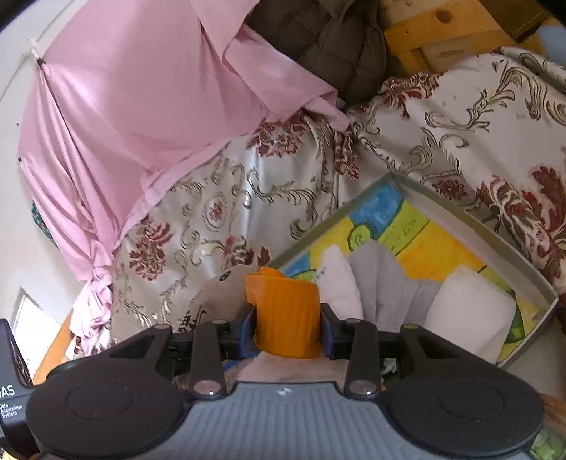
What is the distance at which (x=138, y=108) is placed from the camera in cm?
73.3

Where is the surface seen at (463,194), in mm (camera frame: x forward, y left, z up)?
(223, -183, 39)

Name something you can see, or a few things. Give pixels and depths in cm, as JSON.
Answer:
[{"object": "shallow tray", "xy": [496, 237], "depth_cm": 14.2}, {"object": "pink sheet", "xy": [132, 105], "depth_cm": 72.6}]

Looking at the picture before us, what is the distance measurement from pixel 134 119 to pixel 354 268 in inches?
34.79

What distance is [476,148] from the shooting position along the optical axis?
19.0 centimetres

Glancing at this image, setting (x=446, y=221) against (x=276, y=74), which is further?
(x=276, y=74)

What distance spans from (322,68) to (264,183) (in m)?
0.285

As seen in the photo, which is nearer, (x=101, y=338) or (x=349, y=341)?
(x=349, y=341)

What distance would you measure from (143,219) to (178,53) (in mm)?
584

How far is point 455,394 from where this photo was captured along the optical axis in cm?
4.3

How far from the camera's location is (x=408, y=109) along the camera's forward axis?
287mm

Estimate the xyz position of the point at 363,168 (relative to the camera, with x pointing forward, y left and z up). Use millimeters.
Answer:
(412, -131, 102)

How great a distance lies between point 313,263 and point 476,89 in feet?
0.965

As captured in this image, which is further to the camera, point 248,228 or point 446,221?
point 248,228

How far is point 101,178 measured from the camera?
0.774 metres

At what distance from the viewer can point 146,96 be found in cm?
72.9

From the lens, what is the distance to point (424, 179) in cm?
27.8

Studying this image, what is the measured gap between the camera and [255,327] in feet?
0.370
